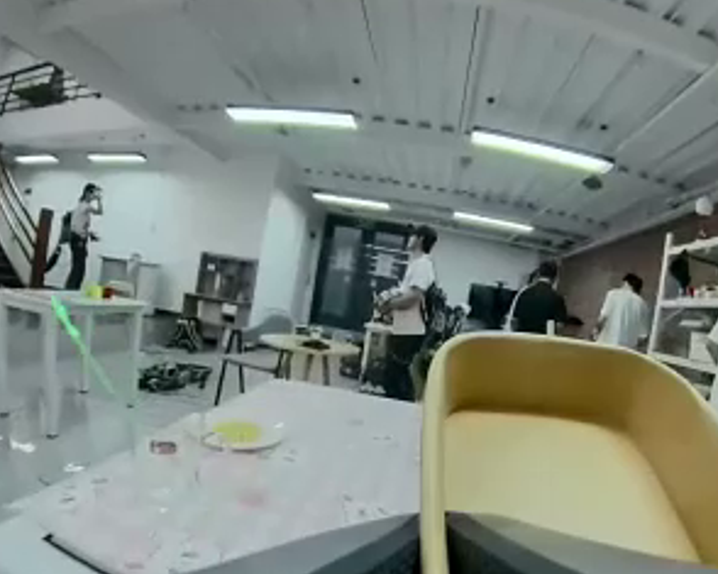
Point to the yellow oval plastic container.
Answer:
(565,470)

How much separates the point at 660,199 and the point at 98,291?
5593 millimetres

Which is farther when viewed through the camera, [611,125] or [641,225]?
[641,225]

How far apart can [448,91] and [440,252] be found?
2812 mm

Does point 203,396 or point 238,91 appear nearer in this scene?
point 203,396

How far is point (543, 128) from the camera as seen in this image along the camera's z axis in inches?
124.62

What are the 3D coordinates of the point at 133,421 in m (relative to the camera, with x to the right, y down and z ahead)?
(-1.611, 0.880, 2.379)

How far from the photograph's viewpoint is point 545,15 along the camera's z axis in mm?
1651

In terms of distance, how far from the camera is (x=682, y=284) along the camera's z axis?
202.8 cm

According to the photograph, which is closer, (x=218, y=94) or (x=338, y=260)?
(x=218, y=94)

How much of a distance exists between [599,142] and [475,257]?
2.673 m

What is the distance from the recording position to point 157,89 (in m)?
3.934

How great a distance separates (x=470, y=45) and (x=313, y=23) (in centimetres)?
114.8

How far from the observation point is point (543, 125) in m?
3.124

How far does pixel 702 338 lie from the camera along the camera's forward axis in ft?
5.519

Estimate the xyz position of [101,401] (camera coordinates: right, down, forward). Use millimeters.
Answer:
(-2038, 819, 2617)

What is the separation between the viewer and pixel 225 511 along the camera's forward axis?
363 mm

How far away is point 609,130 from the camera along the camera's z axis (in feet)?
9.141
